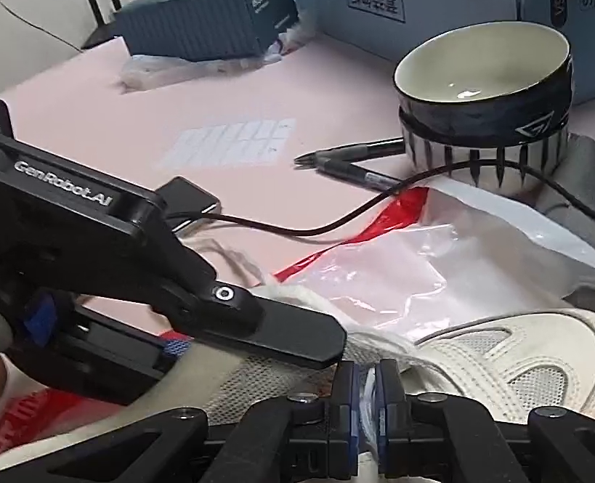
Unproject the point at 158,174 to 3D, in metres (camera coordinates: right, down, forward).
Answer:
(-0.121, -0.057, 0.459)

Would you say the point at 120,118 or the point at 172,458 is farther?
the point at 120,118

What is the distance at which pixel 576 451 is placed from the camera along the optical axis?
6.8 centimetres

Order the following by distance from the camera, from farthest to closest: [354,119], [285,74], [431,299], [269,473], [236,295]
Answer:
[285,74], [354,119], [431,299], [236,295], [269,473]

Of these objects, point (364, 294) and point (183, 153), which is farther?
point (183, 153)

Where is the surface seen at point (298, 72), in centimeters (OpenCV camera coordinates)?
(-0.2, -19.0, 59.2)

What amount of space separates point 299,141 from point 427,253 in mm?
198

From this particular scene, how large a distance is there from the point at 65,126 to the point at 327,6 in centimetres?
36.9

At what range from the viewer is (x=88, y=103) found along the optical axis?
692 millimetres

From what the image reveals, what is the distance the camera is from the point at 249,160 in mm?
440

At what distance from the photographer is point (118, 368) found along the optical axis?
200mm

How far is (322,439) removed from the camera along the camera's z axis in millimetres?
92

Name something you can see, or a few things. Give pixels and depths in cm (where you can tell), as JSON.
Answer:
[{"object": "white mesh sneaker", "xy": [530, 361]}, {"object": "red-and-white plastic bag", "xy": [522, 258], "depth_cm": 24.7}]

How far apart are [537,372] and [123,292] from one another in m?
0.135

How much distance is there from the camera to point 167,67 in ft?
2.174

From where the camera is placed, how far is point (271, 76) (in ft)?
1.977

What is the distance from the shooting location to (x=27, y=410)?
0.749 ft

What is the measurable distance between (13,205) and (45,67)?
1.964 m
